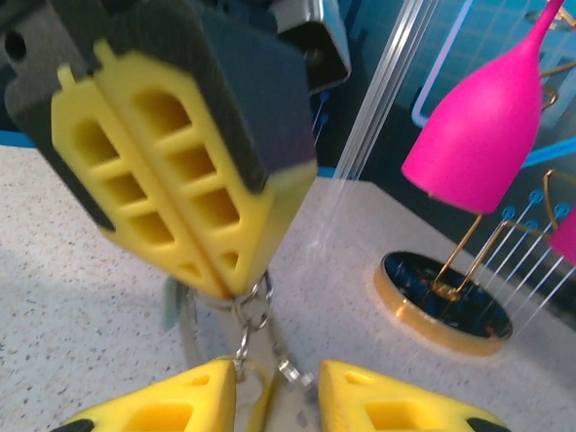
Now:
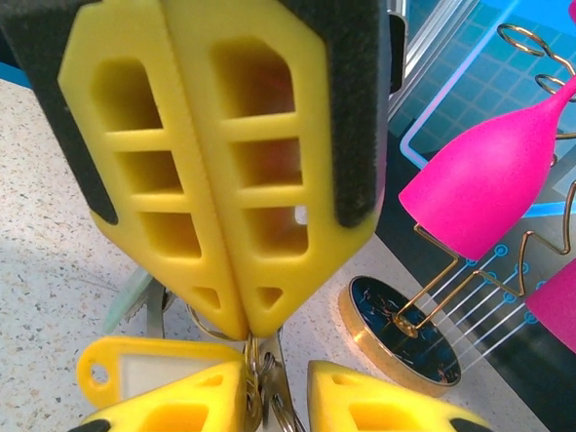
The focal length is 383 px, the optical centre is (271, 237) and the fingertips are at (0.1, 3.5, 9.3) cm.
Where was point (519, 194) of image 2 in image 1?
[514, 138]
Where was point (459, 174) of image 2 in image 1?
[451, 132]
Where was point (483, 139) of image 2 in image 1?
[469, 94]
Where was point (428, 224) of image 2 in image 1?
[434, 188]
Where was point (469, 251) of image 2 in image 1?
[478, 205]
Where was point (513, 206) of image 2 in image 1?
[510, 151]
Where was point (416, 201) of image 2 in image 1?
[418, 168]
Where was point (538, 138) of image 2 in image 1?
[521, 81]
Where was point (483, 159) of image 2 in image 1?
[472, 112]
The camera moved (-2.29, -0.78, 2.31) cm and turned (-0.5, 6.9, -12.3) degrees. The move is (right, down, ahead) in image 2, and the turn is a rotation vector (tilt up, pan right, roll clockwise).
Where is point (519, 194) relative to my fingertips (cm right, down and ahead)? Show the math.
In image 1: (514, 138)
Lens distortion: small
With the camera's turn undone = (514, 138) rotated by (0.5, -6.9, 12.3) degrees = (469, 187)
Disparity in x = 469 - 519 = -50 px
Pixels from centre = 469 - 271 = 198 px
Depth = (focal length · move right - pixels from centre · move ahead) / disparity = (383 · (-2.29) - 198 · 2.31) / (-50) = (-877.07 - 457.38) / (-50) = -1334.45 / (-50) = 26.7 cm
Right of the camera ≈ 17.6 cm
Down from the camera ≈ -3.1 cm
From the fingertips = (right, down, depth) - fingertips = (17.6, -3.1, 26.7) - (0.1, 3.5, 9.3) = (17.5, -6.6, 17.4) cm
Between the fingers? no
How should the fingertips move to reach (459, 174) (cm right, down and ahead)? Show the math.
In image 1: (451, 132)
Lens distortion: small
With the camera's turn undone = (451, 132) rotated by (0.5, -6.9, 12.3) degrees = (415, 168)
Disparity in x = 415 - 459 = -44 px
Pixels from centre = 415 - 271 = 144 px
Depth = (focal length · move right - pixels from centre · move ahead) / disparity = (383 · (-2.29) - 144 · 2.31) / (-44) = (-877.07 - 332.64) / (-44) = -1209.71 / (-44) = 27.5 cm
Right of the camera = (x - centre x) · depth / focal length = (459 - 271) · 27.5 / 383 = 13.5 cm
Down from the camera = (y - centre y) · depth / focal length = (174 - 237) · 27.5 / 383 = -4.5 cm
From the fingertips = (right, down, depth) - fingertips = (13.5, -4.5, 27.5) - (0.1, 3.5, 9.3) = (13.4, -8.0, 18.2) cm
Between the fingers? no
